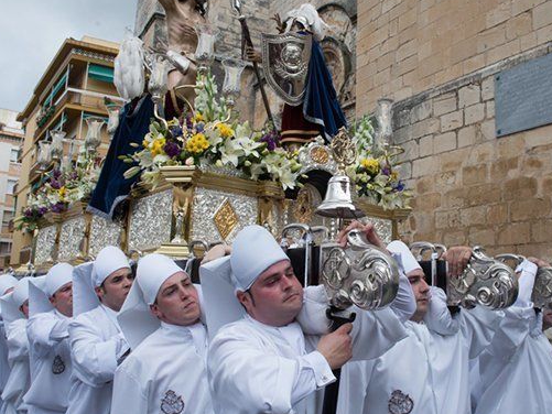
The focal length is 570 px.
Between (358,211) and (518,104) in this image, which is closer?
(358,211)

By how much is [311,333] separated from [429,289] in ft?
3.79

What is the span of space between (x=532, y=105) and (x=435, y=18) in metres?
2.47

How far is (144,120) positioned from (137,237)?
1233 millimetres

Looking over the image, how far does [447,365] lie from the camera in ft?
10.3

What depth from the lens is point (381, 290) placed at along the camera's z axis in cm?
165

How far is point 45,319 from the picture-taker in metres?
3.79

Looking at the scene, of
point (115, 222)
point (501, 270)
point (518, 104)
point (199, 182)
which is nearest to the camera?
point (501, 270)

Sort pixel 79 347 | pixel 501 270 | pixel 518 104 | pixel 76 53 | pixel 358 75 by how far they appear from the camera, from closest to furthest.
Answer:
pixel 501 270, pixel 79 347, pixel 518 104, pixel 358 75, pixel 76 53

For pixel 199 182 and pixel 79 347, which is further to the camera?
pixel 199 182

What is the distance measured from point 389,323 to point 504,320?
1417mm

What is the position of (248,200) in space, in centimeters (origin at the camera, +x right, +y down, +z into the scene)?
(-23, -5, 481)

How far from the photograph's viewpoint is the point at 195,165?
454 centimetres

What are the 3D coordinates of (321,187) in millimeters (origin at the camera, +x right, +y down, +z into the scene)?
(422, -178, 5249)

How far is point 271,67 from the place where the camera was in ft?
18.4

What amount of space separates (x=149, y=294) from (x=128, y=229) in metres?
2.78

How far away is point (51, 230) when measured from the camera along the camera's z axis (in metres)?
7.70

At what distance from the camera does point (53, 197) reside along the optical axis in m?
7.27

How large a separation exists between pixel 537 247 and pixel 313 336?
203 inches

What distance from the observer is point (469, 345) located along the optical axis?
345cm

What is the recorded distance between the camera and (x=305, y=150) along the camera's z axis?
5026 mm

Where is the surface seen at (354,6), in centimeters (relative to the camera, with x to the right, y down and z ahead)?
(188, -481, 1356)

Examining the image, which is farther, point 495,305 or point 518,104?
point 518,104
